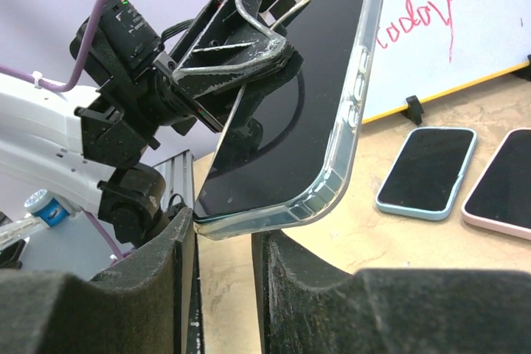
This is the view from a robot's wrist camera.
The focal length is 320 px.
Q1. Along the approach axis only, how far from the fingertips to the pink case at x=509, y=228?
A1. 6.3 centimetres.

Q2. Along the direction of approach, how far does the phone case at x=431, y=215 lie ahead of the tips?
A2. 9.9 centimetres.

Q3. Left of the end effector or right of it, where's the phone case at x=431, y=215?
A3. Right.

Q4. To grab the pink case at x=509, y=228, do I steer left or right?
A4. Right.

